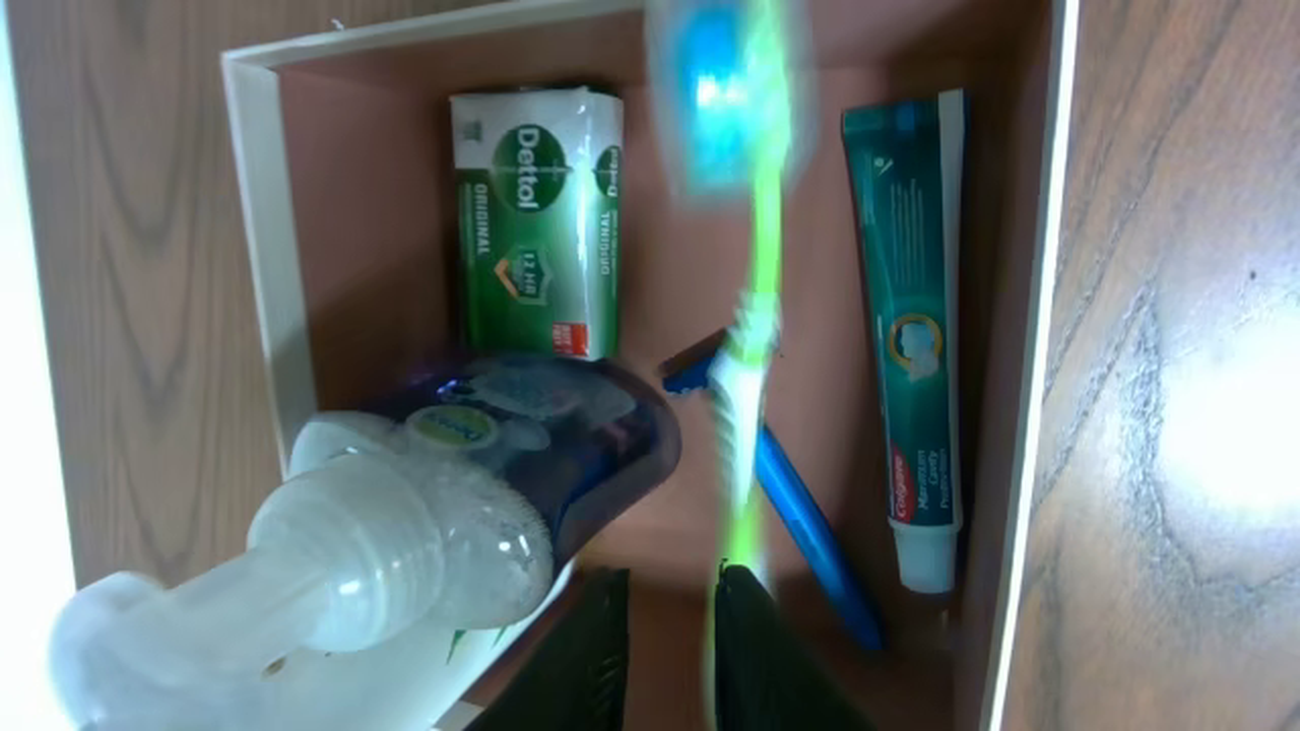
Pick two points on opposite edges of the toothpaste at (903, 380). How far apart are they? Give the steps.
True span ≈ 14.1 cm
Edges: (903, 104), (903, 583)
Span in the image = 583 - 104 = 479 px
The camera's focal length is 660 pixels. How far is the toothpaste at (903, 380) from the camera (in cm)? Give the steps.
Distance = focal length * true span / span in the image = 660 * 14.1 / 479 = 19.4 cm
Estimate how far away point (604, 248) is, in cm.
21.4
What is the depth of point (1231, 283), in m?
0.171
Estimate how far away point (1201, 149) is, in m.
0.167
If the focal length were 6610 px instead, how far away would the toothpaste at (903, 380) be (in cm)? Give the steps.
Distance = focal length * true span / span in the image = 6610 * 14.1 / 479 = 194.6 cm
